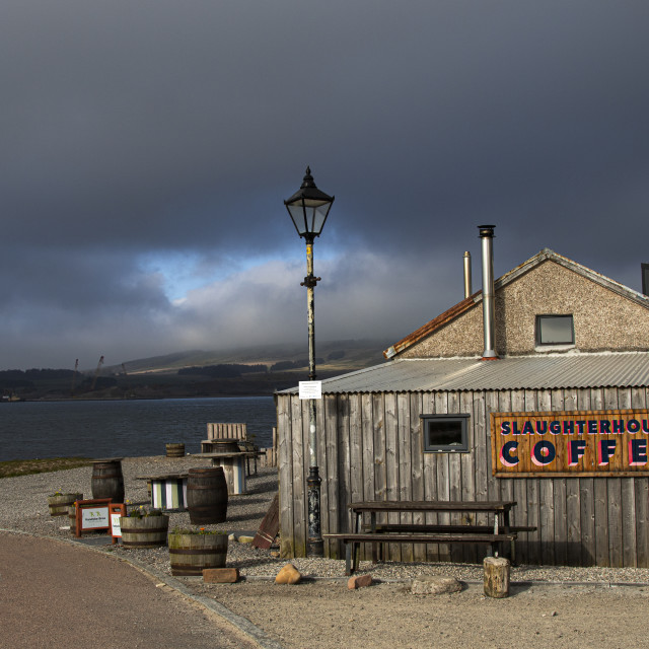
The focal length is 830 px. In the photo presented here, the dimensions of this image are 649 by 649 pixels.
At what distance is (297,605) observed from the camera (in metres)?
9.68

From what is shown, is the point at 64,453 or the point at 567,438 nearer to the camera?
the point at 567,438

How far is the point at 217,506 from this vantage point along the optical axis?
16.7m

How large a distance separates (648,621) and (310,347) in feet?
19.8

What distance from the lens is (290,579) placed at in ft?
35.7

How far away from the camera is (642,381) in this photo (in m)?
12.1

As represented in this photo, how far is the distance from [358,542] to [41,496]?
46.3 ft

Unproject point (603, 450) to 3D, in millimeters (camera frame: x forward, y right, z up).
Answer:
(11984, 4058, -1834)

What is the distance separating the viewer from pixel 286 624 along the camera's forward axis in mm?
8828

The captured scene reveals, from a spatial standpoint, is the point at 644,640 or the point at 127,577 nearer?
the point at 644,640

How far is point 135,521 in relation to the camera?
1368 centimetres

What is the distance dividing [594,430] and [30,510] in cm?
1388

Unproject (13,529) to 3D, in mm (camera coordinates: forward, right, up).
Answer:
(16688, -6286, -4153)

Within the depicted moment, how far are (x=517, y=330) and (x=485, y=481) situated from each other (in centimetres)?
550

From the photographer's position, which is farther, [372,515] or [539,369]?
[539,369]

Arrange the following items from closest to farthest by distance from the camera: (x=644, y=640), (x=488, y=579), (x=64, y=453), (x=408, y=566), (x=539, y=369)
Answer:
(x=644, y=640), (x=488, y=579), (x=408, y=566), (x=539, y=369), (x=64, y=453)

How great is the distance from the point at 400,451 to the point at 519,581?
2749mm

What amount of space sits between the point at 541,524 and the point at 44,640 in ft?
23.7

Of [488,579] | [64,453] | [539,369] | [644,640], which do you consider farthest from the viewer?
[64,453]

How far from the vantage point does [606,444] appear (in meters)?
12.0

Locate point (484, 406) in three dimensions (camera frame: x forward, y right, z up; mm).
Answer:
(12414, 2403, -1228)

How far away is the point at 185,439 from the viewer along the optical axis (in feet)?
252

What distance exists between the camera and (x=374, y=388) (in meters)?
13.0
